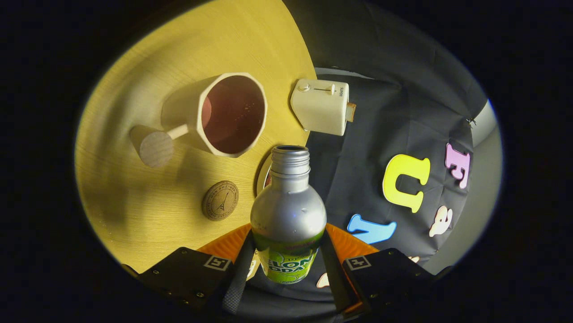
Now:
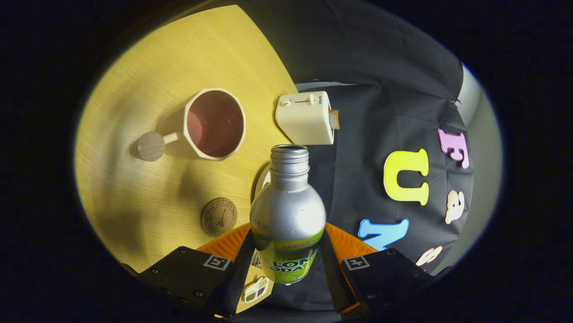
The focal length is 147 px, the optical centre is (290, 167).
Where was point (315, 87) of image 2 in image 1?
[334, 74]
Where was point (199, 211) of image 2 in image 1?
[201, 196]
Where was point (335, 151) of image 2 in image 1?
[342, 141]
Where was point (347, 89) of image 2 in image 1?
[365, 82]
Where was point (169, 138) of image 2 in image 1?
[178, 132]
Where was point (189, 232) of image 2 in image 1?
[189, 216]
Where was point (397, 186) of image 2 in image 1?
[394, 189]
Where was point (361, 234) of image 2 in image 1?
[350, 228]
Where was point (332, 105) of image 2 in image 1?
[350, 97]
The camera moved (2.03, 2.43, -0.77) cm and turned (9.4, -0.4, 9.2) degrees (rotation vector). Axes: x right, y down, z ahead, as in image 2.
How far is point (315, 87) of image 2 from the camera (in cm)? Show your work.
In image 1: (334, 74)
Lens distortion: too large to triangulate
Depth ≈ 91.8 cm
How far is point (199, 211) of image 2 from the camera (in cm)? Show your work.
In image 1: (201, 196)
Lens distortion: too large to triangulate
Depth ≈ 20.3 cm
